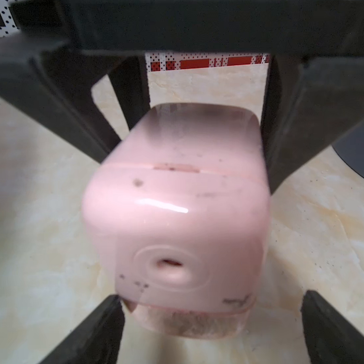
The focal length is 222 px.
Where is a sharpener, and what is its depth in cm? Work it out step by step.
Pixel: (179, 213)
Opposite edges: (82, 213), (268, 225)
Apparent size = √((268 − 82)² + (225 − 213)²) = 186 px
Actual size ≈ 4.9 cm
Depth = focal length × actual size / apparent size = 222 × 4.9 / 186 = 5.8 cm
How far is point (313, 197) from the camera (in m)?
0.232
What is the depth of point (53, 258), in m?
0.160
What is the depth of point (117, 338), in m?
0.091
